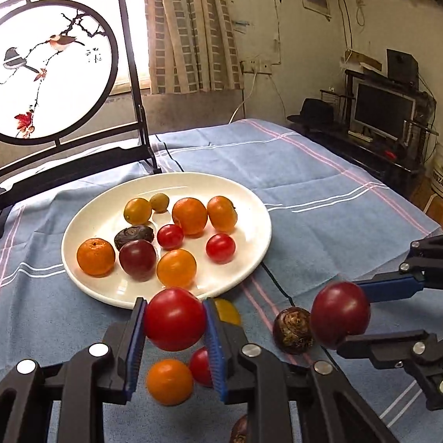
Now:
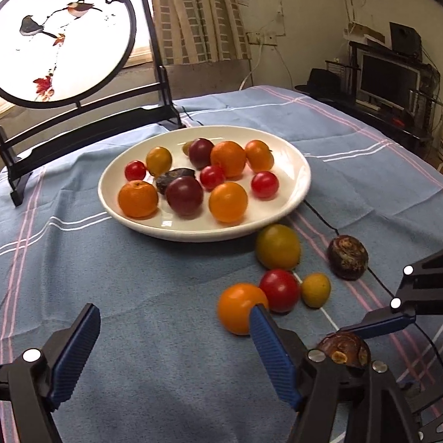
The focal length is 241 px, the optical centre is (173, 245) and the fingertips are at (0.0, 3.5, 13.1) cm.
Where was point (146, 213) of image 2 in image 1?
[102, 272]
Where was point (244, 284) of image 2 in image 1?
[174, 360]
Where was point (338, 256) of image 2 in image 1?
[281, 333]
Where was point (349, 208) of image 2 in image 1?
[310, 273]
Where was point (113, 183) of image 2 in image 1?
[76, 237]
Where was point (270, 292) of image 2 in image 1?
[197, 370]
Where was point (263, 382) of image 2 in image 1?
out of view
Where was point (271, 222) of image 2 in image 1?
[219, 292]
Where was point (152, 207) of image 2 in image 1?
[108, 266]
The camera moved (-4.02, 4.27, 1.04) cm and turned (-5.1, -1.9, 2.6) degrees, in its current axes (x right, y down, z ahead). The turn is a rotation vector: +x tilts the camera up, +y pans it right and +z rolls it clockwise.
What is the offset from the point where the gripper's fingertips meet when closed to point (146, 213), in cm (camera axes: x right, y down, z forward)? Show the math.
In image 1: (102, 272)
Lens distortion: small
Without the rotation = (102, 272) rotated by (5.1, 1.9, -2.6) degrees = (112, 253)
Disparity in y = 253 - 213 = 40 px
Pixels from centre = 253 - 245 = 8 px
Depth = (focal length * move down - pixels from centre * move ahead) / disparity = (241 * 4.27 - 8 * 1.04) / 40 = (1029.07 - 8.32) / 40 = 1020.75 / 40 = 25.5 cm
Right of the camera = (x - centre x) * depth / focal length = (146 - 173) * 25.5 / 241 = -2.9 cm
Down from the camera = (y - centre y) * depth / focal length = (213 - 245) * 25.5 / 241 = -3.4 cm
Offset = (right, down, depth) - fingertips = (-2.9, -3.4, 25.5) - (0.0, 3.5, 13.1) = (-2.9, -6.9, 12.4) cm
Would the fingertips close on that exact spot? no
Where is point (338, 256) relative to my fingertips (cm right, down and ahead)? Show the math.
In image 1: (281, 333)
Lens distortion: too large to triangulate
Depth: about 16.7 cm
Right of the camera: about 13.8 cm
Down from the camera: about 0.9 cm
Offset = (right, down, depth) - fingertips = (13.8, 0.9, 16.7) - (0.0, 3.5, 13.1) = (13.8, -2.6, 3.6) cm
Would the fingertips close on that exact spot? no
